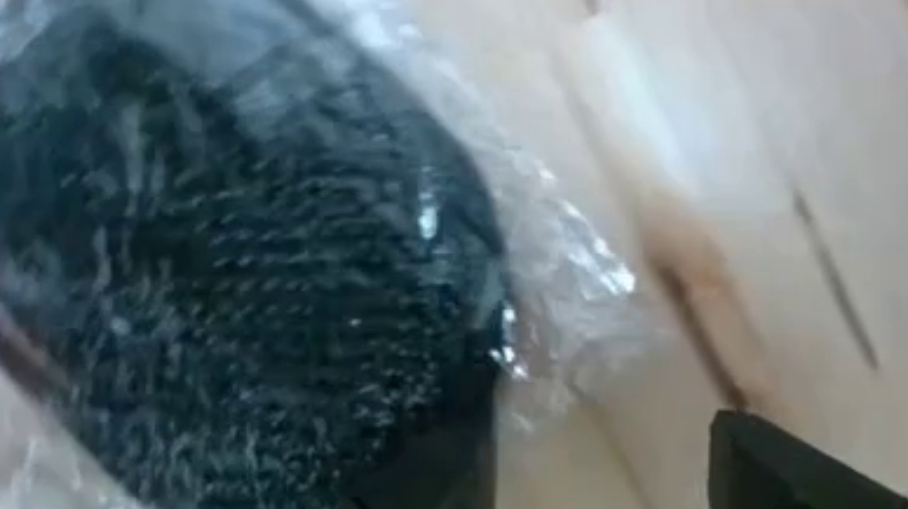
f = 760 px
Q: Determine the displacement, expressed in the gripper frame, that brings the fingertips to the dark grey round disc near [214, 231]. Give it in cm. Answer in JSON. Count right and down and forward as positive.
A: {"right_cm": -5.7, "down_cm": -2.6, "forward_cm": 1.3}
